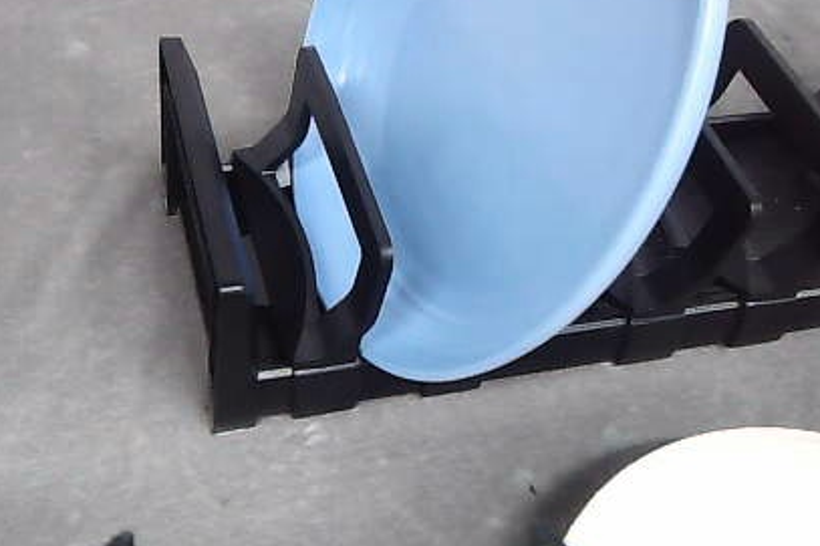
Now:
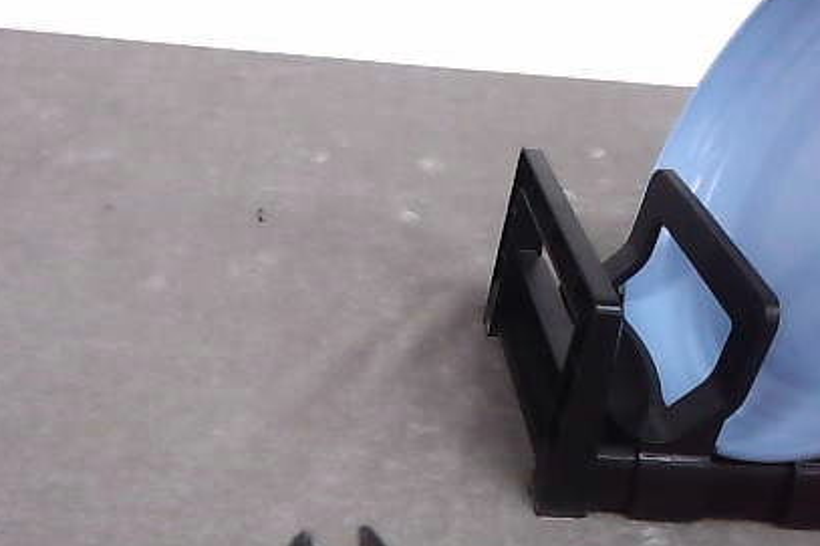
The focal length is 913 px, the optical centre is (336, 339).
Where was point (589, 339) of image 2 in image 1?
[221, 307]
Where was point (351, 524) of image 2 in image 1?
[37, 486]
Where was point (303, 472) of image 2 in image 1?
out of view
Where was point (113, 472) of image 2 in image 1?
out of view
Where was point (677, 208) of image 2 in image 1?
[318, 109]
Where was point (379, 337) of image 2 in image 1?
[53, 239]
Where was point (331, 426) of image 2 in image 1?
[9, 370]
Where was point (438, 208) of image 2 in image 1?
[110, 32]
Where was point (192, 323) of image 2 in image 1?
out of view
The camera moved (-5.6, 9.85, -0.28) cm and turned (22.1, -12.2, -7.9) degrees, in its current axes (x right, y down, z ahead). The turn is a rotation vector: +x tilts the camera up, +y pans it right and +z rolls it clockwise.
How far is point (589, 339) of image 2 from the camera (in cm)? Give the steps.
Same point in image 1: (221, 307)
Lens distortion: small
With the camera's turn undone = (221, 307) rotated by (-22.1, 12.2, 7.9) degrees = (397, 670)
Parallax in y = 670 − 339 = 331 px
Pixels from centre = 670 − 339 = 331 px
Depth = (focal length × move down − pixels from centre × move ahead) / parallax = (913 × 9.85 − 331 × (-0.28)) / 331 = (8993.05 − (-92.68)) / 331 = 9085.73 / 331 = 27.4 cm
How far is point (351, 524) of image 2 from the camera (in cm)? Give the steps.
Same point in image 1: (37, 486)
Lens distortion: small
With the camera's turn undone = (37, 486) rotated by (-22.1, 12.2, 7.9) degrees = (172, 838)
Parallax in y = 838 − 524 = 314 px
Pixels from centre = 838 − 339 = 499 px
Depth = (focal length × move down − pixels from centre × move ahead) / parallax = (913 × 9.85 − 499 × (-0.28)) / 314 = (8993.05 − (-139.72)) / 314 = 9132.77 / 314 = 29.1 cm
